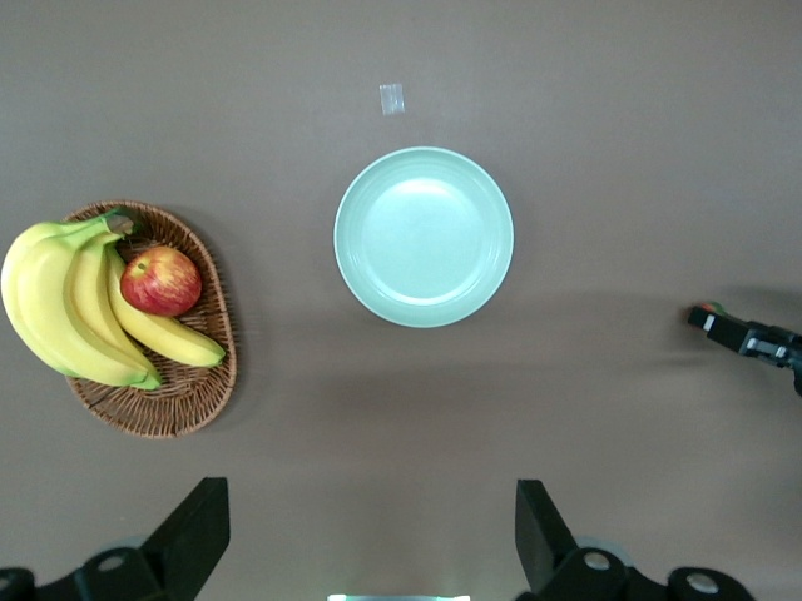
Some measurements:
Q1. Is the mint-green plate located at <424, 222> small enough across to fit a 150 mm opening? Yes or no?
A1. no

